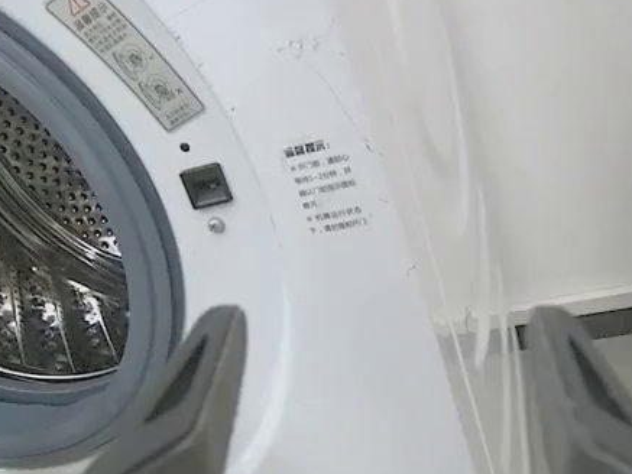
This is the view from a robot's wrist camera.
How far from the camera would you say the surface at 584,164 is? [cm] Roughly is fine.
83 centimetres or so.

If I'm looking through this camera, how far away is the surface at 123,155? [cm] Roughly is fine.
Close to 39 centimetres.

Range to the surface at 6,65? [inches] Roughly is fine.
Somewhere near 15 inches.

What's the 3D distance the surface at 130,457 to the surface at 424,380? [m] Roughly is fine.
My estimate is 0.32 metres.

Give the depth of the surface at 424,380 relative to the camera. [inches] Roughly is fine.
Its depth is about 15 inches.

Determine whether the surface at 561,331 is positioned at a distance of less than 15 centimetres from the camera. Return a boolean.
True

